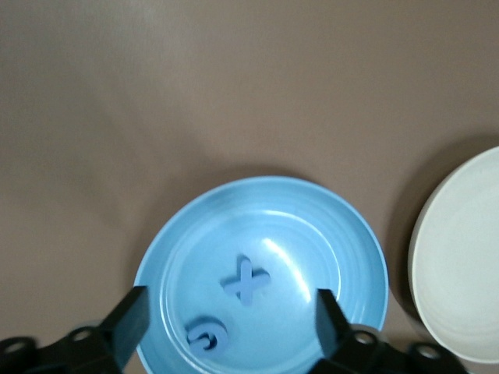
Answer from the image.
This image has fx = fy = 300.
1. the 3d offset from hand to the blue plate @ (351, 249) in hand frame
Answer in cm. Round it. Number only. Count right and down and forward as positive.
9, -1, 8
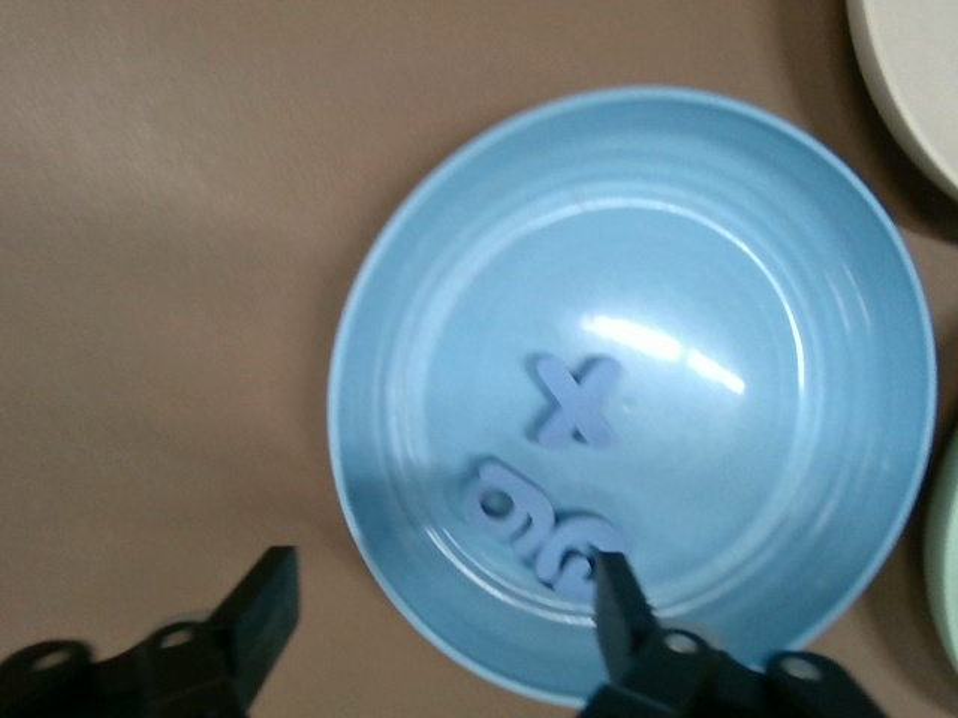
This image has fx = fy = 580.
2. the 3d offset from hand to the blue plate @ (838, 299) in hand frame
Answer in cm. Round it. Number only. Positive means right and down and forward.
13, -8, 4
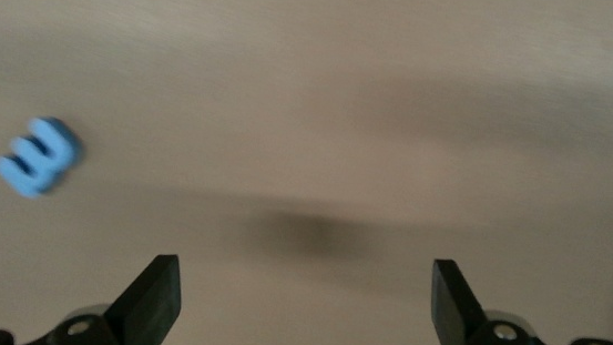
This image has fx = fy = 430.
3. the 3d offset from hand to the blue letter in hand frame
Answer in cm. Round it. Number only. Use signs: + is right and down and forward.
-13, -4, 5
